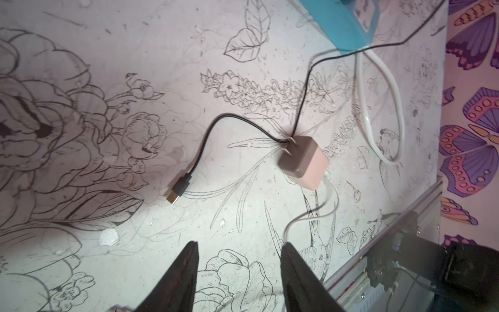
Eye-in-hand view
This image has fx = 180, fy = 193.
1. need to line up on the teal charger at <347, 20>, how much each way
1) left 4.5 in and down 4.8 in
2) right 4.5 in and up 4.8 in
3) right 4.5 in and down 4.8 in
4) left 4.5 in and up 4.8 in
2
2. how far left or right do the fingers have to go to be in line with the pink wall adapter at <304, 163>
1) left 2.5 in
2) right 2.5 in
2
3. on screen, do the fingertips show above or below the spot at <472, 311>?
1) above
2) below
1
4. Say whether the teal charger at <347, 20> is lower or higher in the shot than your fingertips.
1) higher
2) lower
1
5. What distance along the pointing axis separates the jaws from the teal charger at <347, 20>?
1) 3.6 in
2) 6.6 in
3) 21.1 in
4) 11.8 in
2
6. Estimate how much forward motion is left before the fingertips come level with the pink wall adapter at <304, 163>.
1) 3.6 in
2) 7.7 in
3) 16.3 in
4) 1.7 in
1
